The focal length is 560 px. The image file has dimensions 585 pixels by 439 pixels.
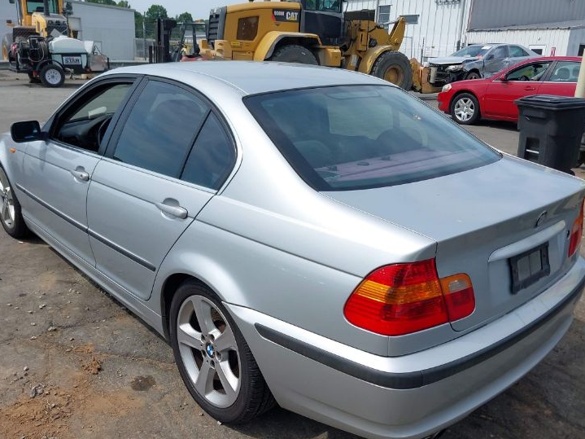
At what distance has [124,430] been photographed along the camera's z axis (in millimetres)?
2591

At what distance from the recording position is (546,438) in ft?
8.43

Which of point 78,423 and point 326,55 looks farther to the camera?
point 326,55

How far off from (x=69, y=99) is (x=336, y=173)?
2404mm

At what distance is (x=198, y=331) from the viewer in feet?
8.89

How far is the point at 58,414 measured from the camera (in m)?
2.70

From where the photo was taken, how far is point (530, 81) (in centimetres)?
1108

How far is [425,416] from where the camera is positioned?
2.00 meters

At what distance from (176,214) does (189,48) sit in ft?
53.9

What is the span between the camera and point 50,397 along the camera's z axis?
2.82m

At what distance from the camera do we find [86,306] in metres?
3.77

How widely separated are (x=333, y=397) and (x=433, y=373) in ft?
1.28

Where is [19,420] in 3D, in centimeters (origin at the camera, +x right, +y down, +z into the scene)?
(-129, 95, 264)

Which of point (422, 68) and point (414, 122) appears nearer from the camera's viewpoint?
point (414, 122)

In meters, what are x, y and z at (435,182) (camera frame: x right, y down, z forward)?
(0.62, -0.16, 2.43)

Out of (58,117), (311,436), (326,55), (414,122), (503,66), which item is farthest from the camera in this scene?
(503,66)

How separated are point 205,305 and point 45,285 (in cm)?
206

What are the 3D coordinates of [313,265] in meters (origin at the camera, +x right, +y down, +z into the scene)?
(0.08, 0.17, 2.03)

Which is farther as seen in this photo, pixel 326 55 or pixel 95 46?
pixel 95 46

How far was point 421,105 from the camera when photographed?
3.41 meters

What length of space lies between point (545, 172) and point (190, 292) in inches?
72.8

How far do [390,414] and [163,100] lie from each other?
2.06 m

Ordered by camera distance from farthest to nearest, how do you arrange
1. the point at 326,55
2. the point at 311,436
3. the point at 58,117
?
the point at 326,55, the point at 58,117, the point at 311,436
